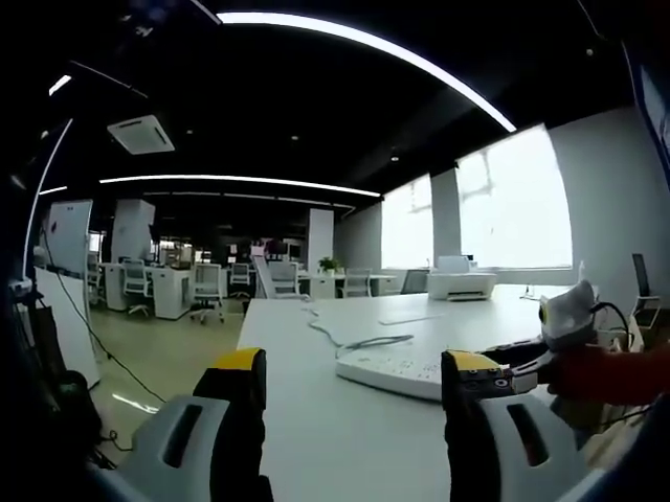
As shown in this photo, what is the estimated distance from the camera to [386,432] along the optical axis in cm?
18.9

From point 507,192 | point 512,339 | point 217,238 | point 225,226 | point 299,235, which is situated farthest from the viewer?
point 299,235

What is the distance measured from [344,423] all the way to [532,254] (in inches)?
115.68

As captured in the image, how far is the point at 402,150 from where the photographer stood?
3.346 metres

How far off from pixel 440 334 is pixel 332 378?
38.4cm

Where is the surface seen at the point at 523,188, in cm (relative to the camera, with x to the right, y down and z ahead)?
(228.4, -82.4, 213.1)

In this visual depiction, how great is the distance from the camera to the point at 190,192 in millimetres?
4472

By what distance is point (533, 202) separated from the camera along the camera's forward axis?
2.013m

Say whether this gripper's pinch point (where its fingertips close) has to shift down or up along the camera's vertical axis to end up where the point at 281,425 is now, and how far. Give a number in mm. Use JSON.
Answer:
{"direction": "down", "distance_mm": 157}

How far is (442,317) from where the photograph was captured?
2.575ft

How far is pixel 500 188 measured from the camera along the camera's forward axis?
2.477m

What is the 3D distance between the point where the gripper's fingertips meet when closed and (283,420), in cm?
19.3

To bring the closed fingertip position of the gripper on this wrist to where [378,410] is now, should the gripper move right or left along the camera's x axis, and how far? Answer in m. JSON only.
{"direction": "right", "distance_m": 0.041}

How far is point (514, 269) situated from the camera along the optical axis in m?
2.267

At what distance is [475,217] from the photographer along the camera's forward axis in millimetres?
2916

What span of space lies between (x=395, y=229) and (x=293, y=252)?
3126 mm

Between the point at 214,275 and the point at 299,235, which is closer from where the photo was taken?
the point at 214,275

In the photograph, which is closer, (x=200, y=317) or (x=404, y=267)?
(x=200, y=317)

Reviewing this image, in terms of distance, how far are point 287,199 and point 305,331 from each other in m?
5.405

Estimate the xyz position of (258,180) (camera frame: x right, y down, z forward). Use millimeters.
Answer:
(-1743, -1351, 3773)

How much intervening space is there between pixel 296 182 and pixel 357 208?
2808 mm

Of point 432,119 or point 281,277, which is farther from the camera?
point 281,277

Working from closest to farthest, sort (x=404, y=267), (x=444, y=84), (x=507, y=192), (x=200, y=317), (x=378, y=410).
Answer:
(x=378, y=410), (x=444, y=84), (x=507, y=192), (x=200, y=317), (x=404, y=267)

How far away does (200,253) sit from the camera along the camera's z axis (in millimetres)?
3581

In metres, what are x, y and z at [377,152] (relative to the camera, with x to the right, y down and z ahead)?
(0.473, -1.708, 3.497)

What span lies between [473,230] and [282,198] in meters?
4.573

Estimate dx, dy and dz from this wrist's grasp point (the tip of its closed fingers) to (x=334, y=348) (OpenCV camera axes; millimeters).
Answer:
(-34, 180, 362)
